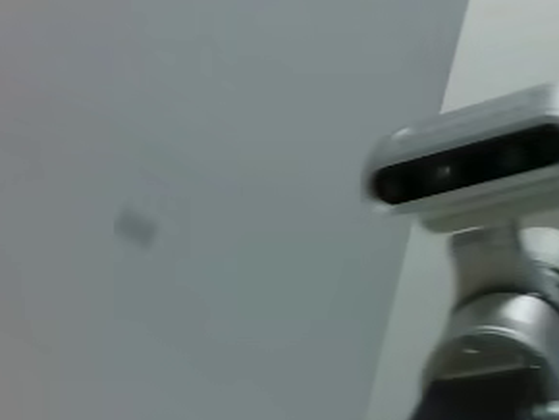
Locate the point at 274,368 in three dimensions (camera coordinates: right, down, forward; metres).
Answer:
(-0.003, 0.119, 0.873)

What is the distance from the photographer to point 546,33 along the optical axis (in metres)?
2.483

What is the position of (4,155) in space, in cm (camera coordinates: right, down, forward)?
(-20.4, -4.1, 87.1)

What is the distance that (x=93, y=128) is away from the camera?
2.878 feet

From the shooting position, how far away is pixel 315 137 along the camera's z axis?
887mm

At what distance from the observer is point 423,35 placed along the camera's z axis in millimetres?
895

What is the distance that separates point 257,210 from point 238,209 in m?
0.015

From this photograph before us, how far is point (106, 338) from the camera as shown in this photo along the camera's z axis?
0.868 m

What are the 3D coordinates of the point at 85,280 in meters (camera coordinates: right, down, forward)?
(-0.145, 0.052, 0.870)

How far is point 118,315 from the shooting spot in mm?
870

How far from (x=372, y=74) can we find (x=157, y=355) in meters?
0.265

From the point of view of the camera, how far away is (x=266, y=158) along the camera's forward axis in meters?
0.884

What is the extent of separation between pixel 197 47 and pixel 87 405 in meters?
0.281

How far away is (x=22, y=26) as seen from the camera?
878 millimetres

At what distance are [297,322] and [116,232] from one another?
0.152 m

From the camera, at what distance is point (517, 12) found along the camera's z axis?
8.150ft

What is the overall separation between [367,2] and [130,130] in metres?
0.200

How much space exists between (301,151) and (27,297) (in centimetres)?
23.2
